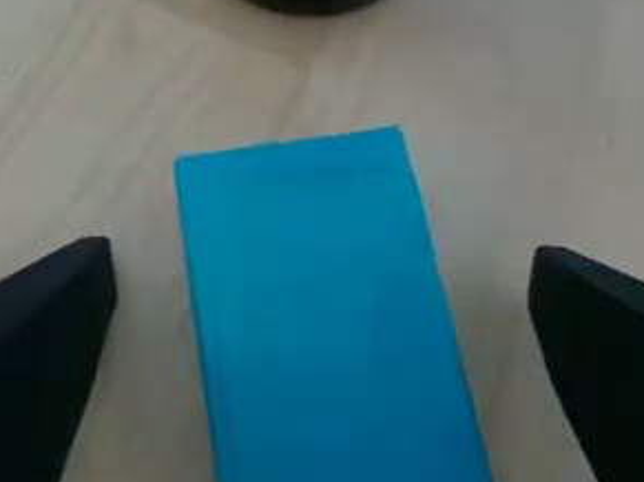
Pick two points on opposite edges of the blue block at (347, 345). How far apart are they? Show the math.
Real size ~ 3.2 cm
Edges: (203, 366), (452, 331)
Apparent size = sqrt((452 - 203)**2 + (366 - 331)**2) = 251 px
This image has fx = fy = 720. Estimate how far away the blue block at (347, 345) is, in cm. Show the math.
Distance = focal length * real size / apparent size = 720 * 3.2 / 251 = 9.2 cm
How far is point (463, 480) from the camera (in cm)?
8.5
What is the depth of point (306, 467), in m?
0.084
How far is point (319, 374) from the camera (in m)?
0.088
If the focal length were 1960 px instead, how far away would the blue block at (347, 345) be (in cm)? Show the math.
Distance = focal length * real size / apparent size = 1960 * 3.2 / 251 = 25.0 cm
